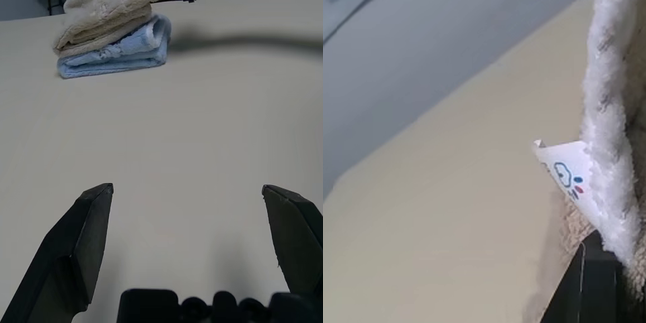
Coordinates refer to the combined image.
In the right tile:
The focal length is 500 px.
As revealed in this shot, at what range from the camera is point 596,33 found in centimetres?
9.9

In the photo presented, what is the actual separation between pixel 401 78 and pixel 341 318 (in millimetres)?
831

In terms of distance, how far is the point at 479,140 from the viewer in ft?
2.529

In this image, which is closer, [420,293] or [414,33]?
[420,293]

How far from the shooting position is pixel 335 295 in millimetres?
660

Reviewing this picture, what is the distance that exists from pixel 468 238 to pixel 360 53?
916 mm

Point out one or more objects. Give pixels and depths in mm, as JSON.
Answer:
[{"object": "small white tag", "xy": [568, 171], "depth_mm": 122}]

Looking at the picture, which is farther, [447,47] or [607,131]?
[447,47]

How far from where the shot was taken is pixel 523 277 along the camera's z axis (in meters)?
0.373

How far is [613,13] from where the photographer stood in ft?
0.315

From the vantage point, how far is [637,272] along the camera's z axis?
3.85 inches

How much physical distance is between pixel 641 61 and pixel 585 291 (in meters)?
0.053

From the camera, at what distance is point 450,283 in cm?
45.1

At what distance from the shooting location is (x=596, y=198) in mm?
110

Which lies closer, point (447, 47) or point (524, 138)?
point (524, 138)

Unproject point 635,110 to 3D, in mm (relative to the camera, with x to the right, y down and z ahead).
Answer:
(34, -12, 110)

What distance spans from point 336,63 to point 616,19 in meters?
1.318

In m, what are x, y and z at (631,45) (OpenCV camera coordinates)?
(0.032, -0.025, 0.105)
